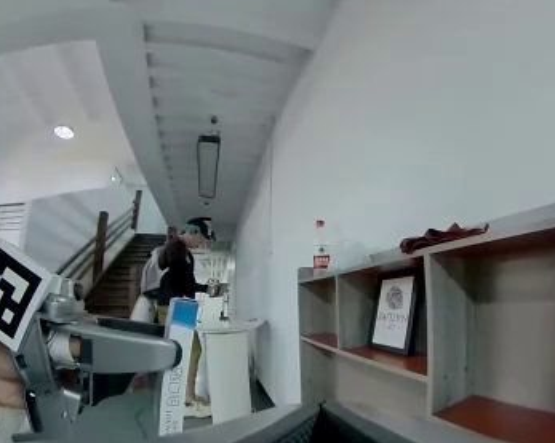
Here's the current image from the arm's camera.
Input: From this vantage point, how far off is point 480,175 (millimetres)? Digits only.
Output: 392
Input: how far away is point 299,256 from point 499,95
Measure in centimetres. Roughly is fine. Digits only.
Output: 112
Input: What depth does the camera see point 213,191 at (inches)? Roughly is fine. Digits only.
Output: 127
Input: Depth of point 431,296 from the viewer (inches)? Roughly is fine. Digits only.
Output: 13
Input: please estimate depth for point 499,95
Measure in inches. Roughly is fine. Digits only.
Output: 14
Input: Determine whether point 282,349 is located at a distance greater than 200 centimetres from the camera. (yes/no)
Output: no
